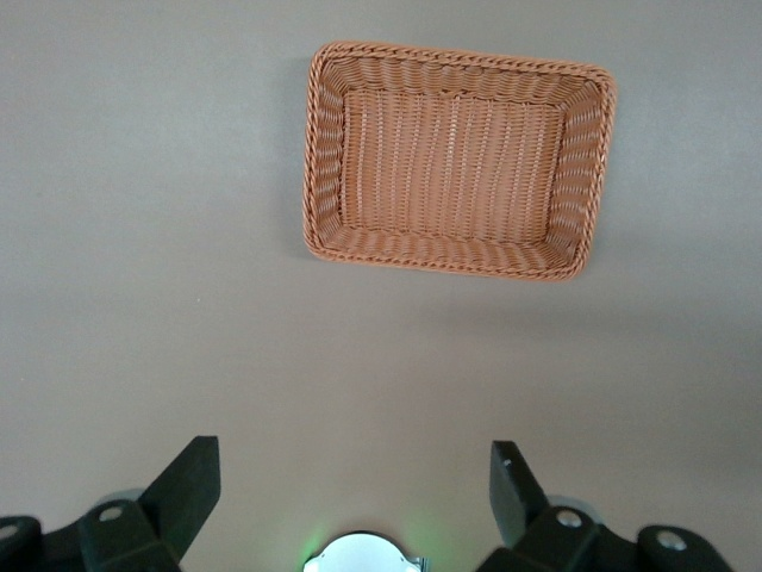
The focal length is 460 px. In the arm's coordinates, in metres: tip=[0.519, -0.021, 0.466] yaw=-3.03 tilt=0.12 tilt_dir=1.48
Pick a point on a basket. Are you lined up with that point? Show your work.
Basket: at (458, 257)
Going straight down, the gripper lands at: (385, 265)
Gap right in the image ≈ 0.093 m
Gap up in the image ≈ 0.015 m
Image right, in the arm's axes = (cos(yaw), sin(yaw)) = (cos(-3.03), sin(-3.03)) = (-0.994, -0.111)
Image up, in the arm's axes = (-sin(yaw), cos(yaw)) = (0.111, -0.994)
Move = gap right × image right + gap up × image up = 0.093 × (-0.994, -0.111) + 0.015 × (0.111, -0.994) = (-0.091, -0.025) m
New position = tip + move = (0.519, -0.021) + (-0.091, -0.025) = (0.428, -0.046) m
Distance to move = √((-0.091)² + (-0.025)²) = 0.094 m
Lined up (within 0.02 m)? 0.094 ≥ 0.02, so no
